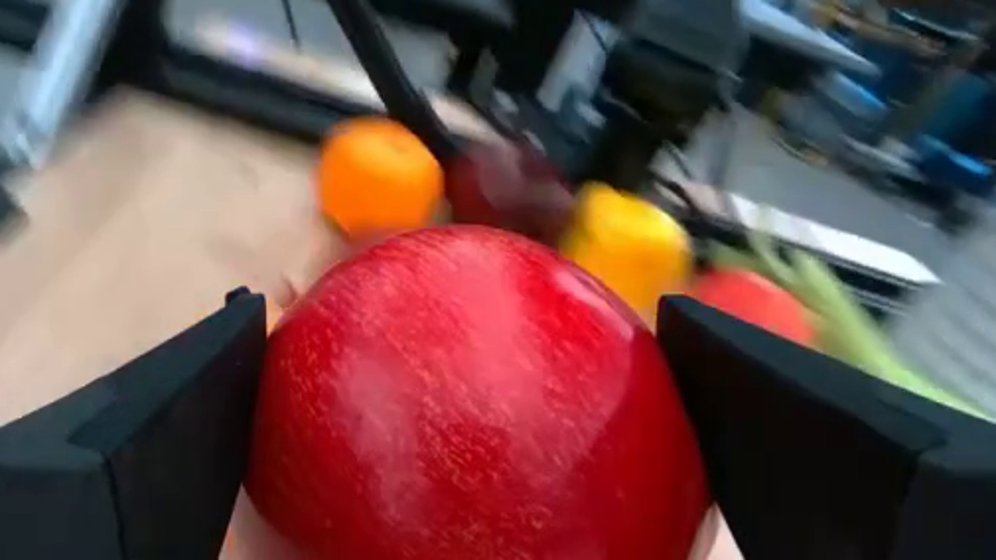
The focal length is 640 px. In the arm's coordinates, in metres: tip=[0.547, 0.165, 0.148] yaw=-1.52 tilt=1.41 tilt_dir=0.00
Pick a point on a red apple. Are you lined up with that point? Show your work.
Red apple: pixel (468, 371)
Going straight down, the gripper lands at: (473, 317)
Offset right in the image ≈ -0.007 m
Offset up in the image ≈ -0.026 m
Image right, in the arm's axes = (cos(yaw), sin(yaw)) = (cos(-1.52), sin(-1.52)) = (0.051, -0.999)
Image up, in the arm's axes = (-sin(yaw), cos(yaw)) = (0.999, 0.051)
Move = offset right × image right + offset up × image up = -0.007 × (0.051, -0.999) + (-0.026) × (0.999, 0.051) = (-0.026, 0.006) m
New position = tip + move = (0.547, 0.165) + (-0.026, 0.006) = (0.521, 0.171) m
Distance to move = √((-0.026)² + 0.006²) = 0.027 m
Lined up (within 0.02 m)? 0.027 ≥ 0.02, so no
